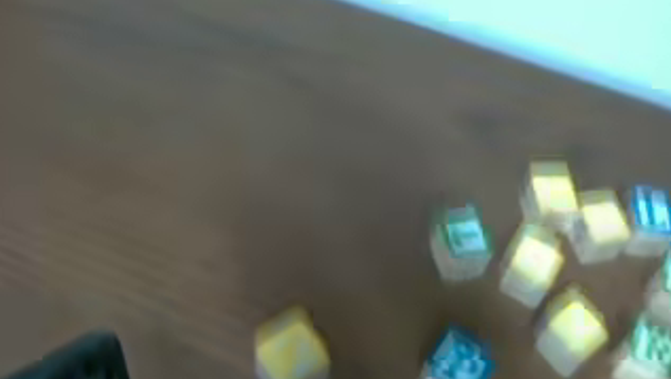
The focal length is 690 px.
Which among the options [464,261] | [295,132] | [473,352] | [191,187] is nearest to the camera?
[473,352]

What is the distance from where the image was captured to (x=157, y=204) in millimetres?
487

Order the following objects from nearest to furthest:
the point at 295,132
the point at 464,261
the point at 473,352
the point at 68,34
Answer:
the point at 473,352 → the point at 464,261 → the point at 295,132 → the point at 68,34

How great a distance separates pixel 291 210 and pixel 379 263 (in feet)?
0.238

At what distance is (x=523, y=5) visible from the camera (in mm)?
575

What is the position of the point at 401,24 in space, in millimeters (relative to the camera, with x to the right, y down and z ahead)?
(61, -152, 625)

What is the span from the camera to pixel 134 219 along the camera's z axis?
0.479 meters

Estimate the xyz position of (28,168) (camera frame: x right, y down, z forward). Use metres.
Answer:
(-0.201, -0.016, 0.497)

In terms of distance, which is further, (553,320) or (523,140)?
(523,140)

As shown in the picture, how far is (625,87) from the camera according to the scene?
1.955ft

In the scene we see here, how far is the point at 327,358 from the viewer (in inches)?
15.68

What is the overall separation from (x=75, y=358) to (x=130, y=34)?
528 mm

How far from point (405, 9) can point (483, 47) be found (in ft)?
0.265

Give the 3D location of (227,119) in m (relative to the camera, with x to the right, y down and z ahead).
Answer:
(-0.079, -0.054, 0.536)

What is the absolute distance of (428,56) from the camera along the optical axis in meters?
0.601

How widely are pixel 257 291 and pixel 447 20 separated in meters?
0.312

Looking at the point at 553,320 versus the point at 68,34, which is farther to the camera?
the point at 68,34

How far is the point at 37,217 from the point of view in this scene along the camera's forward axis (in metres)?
0.475

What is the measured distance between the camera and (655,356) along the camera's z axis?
16.11 inches

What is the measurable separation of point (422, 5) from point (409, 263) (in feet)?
0.862

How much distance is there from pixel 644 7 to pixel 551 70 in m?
0.103

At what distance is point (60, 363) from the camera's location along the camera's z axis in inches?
3.58

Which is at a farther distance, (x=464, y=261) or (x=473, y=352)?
(x=464, y=261)
